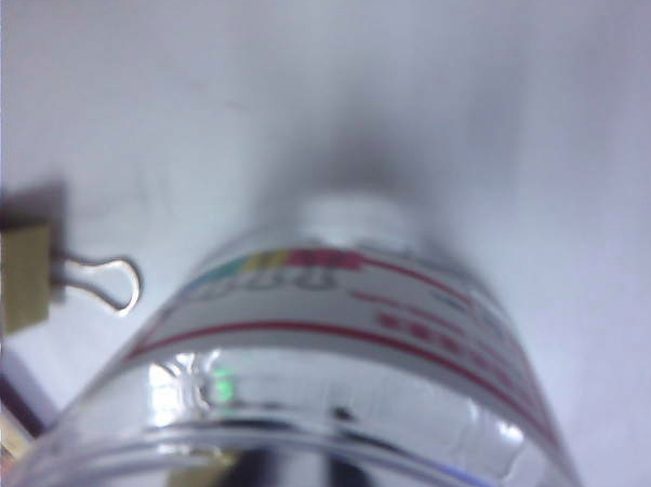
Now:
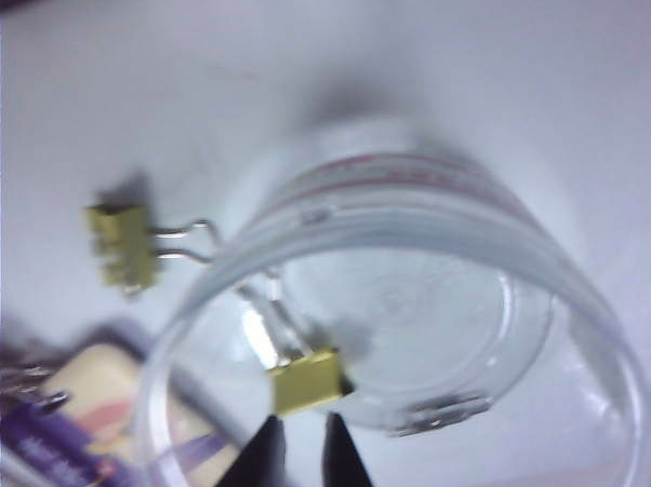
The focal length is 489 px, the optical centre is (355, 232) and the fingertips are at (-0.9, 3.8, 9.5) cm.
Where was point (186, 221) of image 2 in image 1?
[106, 255]
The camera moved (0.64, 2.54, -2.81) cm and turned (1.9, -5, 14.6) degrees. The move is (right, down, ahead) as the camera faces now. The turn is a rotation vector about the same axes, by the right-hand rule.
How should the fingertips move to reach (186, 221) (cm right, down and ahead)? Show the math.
Same point in image 1: (106, 255)
Lens distortion: small
With the camera's turn undone = (106, 255) rotated by (-1.9, 5, -14.6) degrees = (171, 325)
Parallax in y = 325 - 221 = 104 px
Pixels from centre = 325 - 232 = 93 px
Depth = (focal length * move down - pixels from centre * move ahead) / parallax = (489 * 2.54 - 93 * (-2.81)) / 104 = (1242.06 - (-261.33)) / 104 = 1503.39 / 104 = 14.5 cm
Right of the camera = (x - centre x) * depth / focal length = (186 - 355) * 14.5 / 489 = -5.0 cm
Down from the camera = (y - centre y) * depth / focal length = (221 - 232) * 14.5 / 489 = -0.3 cm
Offset = (right, down, depth) - fingertips = (-5.0, -0.3, 14.5) - (-0.9, 3.8, 9.5) = (-4.1, -4.1, 5.0) cm
Between the fingers? no
